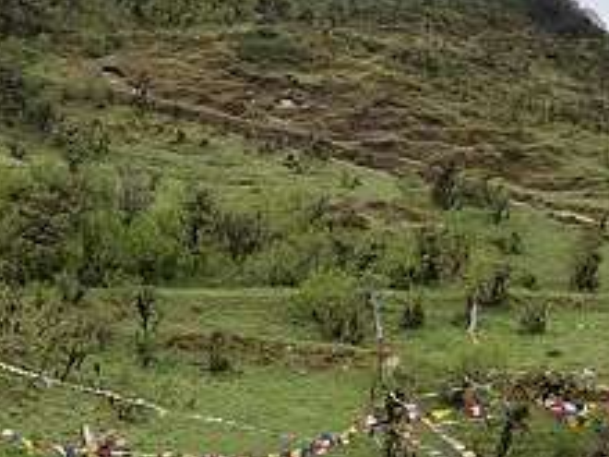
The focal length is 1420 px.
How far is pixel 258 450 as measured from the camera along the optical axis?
1397 inches

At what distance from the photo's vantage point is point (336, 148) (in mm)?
76067

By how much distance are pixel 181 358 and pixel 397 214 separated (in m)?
20.3

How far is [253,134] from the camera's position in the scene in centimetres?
7468

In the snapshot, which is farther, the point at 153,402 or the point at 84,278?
the point at 84,278

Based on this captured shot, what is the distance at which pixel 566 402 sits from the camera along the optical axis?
37676mm

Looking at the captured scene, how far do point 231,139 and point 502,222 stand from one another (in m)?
16.4

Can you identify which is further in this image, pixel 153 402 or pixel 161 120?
pixel 161 120

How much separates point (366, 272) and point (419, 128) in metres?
30.8

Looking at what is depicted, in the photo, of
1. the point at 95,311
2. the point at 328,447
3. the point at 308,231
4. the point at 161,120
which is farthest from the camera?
the point at 161,120

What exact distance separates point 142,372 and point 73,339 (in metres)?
2.19

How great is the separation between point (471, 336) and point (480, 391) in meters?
6.11

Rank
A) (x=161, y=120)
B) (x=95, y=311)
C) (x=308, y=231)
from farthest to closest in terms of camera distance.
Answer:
(x=161, y=120) > (x=308, y=231) > (x=95, y=311)

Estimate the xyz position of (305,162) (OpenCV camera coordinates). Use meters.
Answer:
(0.09, -3.17, 69.05)

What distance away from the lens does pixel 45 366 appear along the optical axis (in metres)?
38.2

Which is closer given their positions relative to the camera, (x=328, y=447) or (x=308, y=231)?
(x=328, y=447)

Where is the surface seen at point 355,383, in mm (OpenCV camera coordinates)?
(1474, 4455, 40647)

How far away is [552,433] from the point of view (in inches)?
1435

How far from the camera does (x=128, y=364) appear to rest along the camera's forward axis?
4036cm

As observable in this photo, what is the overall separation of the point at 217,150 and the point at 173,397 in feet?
103

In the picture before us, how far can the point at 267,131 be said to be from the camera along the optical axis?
76.2 metres

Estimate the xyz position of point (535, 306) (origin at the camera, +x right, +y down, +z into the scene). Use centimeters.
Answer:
(794, 266, 4849)

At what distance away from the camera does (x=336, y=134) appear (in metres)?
78.8
